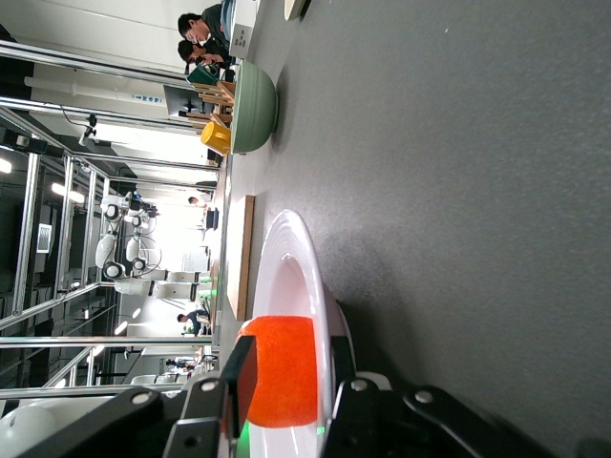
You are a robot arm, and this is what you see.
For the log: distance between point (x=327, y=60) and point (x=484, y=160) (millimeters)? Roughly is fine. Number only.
221
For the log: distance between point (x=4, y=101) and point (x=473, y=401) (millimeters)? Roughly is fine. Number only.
2351
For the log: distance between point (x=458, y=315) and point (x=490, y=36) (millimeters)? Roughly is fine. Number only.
95
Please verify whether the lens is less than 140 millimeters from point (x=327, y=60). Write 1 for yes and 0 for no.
0
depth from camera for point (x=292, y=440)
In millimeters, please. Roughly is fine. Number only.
254
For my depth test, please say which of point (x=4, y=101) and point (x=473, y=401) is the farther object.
point (x=4, y=101)
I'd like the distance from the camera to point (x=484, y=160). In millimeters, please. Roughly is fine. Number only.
121
